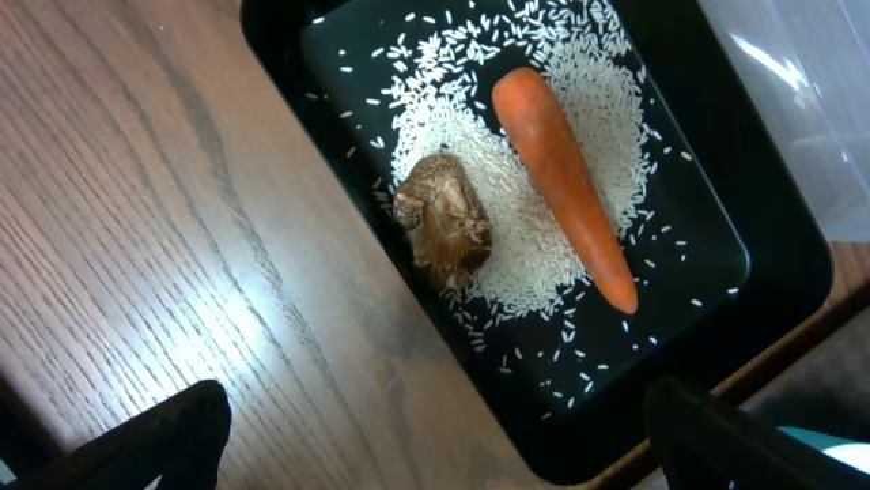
Prompt: Which way should the gripper drift, right or left, to bump into the black tray near x=761, y=233?
Response: Right

Prompt: If the black tray near x=761, y=233 were shoved to the left across the picture, would it head toward the edge or the middle?
Response: The middle

